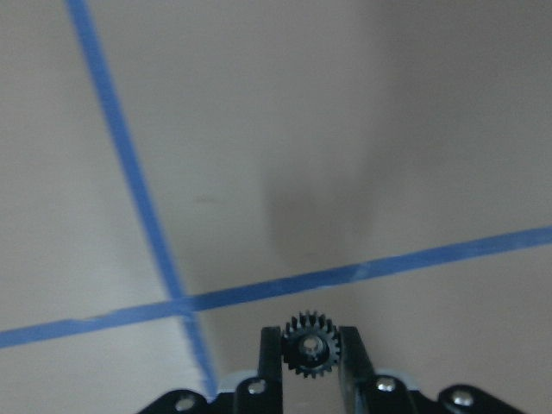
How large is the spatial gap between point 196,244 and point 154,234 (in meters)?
0.02

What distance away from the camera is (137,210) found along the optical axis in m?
0.22

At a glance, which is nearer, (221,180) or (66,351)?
(221,180)

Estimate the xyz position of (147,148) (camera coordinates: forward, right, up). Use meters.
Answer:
(0.212, -0.070, 0.032)

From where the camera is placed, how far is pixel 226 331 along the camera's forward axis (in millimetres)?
232

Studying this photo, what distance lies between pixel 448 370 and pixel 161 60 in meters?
0.23

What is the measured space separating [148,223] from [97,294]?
0.05 m

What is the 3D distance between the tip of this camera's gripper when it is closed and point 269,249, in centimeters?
7.3

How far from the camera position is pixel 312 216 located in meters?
0.22

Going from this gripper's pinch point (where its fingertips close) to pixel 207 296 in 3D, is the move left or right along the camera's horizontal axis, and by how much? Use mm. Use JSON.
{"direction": "left", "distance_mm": 53}

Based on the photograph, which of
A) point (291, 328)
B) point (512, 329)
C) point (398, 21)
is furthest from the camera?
point (512, 329)

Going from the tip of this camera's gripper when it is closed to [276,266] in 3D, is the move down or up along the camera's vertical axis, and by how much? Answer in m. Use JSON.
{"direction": "up", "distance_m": 0.025}

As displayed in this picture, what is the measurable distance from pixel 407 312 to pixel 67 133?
0.690ft

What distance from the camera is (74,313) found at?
0.23 metres

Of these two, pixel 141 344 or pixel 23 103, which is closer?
pixel 23 103

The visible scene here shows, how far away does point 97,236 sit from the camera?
223 millimetres

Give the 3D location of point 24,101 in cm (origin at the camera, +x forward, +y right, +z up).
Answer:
(20.9, -13.3, 5.6)

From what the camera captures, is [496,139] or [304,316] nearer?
[304,316]

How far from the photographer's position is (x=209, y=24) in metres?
0.20

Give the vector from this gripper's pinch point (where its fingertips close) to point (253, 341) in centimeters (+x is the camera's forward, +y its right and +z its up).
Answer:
(7.3, -2.7, -2.0)

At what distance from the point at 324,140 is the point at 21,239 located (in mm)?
177

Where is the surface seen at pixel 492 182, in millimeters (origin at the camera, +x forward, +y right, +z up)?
(212, 113, 14)

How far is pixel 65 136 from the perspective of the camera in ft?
0.70

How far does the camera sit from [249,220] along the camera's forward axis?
219 millimetres

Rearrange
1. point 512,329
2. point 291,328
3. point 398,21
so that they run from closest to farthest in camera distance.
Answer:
point 291,328 → point 398,21 → point 512,329

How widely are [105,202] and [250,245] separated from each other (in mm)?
83

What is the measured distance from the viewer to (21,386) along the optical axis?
0.798 feet
